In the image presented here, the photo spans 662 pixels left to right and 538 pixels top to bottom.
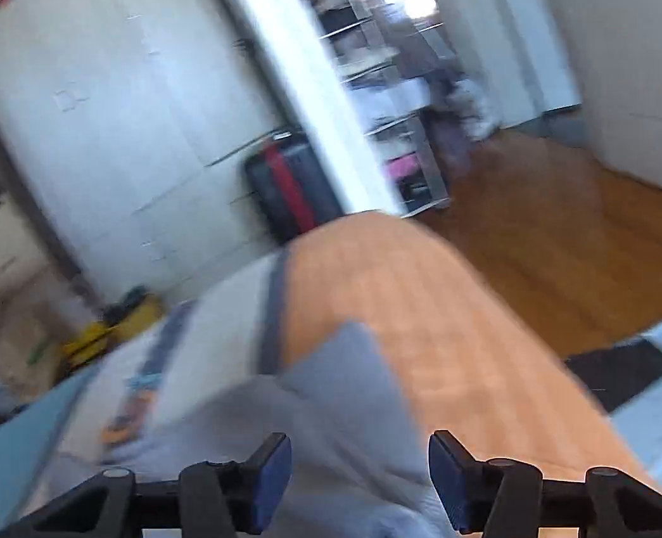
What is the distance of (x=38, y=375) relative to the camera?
5.293 feet

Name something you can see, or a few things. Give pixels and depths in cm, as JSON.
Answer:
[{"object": "dark suitcase", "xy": [288, 195], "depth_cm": 121.0}, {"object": "wooden floor", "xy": [586, 239], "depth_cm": 117.6}, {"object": "white wardrobe", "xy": [110, 105], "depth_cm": 167.1}]

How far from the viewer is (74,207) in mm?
1752

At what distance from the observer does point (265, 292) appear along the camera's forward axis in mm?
539

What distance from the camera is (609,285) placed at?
96.4 cm

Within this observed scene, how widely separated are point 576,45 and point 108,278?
6.752 ft

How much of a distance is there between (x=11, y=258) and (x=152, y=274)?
2.402 feet

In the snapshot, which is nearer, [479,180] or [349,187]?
[349,187]

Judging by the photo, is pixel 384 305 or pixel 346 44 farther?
pixel 346 44

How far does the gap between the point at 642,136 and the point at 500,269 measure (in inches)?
27.44

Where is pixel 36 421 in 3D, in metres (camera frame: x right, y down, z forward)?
(-0.443, 0.208, 0.577)

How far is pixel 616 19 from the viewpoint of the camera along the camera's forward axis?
3.723 feet

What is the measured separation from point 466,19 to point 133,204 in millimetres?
1979

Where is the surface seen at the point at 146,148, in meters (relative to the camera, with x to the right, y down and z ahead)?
(-0.740, -0.499, 1.763)

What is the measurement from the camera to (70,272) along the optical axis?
1835 millimetres

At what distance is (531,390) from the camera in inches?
10.39

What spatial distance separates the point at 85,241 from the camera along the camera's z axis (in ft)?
5.93

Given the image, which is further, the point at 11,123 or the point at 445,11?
the point at 445,11
